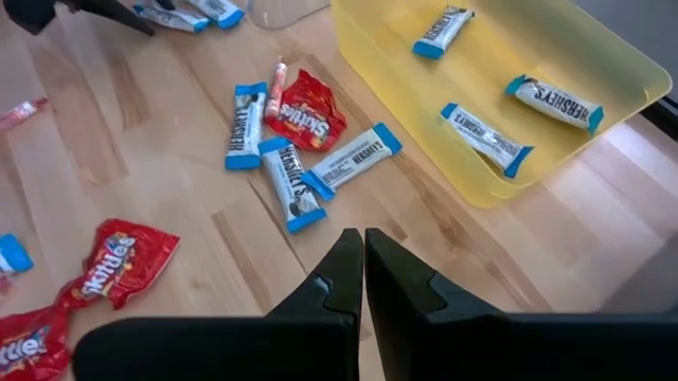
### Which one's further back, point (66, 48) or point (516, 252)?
Point (66, 48).

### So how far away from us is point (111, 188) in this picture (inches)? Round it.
12 inches.

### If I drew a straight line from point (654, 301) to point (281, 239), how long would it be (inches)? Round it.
12 inches.

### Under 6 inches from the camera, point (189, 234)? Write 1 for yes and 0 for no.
0

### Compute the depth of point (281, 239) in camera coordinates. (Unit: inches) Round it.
11 inches.

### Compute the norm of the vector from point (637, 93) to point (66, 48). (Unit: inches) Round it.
23 inches.

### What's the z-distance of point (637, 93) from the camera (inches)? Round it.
12 inches.

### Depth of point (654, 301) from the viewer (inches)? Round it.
10 inches.

